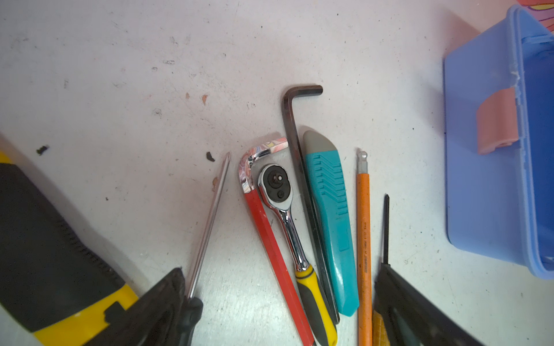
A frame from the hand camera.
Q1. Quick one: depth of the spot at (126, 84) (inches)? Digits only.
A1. 5.4

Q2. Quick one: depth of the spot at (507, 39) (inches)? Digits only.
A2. 8.0

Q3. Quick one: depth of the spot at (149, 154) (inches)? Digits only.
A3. 5.4

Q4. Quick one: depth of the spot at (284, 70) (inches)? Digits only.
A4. 7.2

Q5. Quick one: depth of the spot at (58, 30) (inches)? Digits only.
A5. 5.0

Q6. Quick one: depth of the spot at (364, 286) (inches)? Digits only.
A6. 7.2

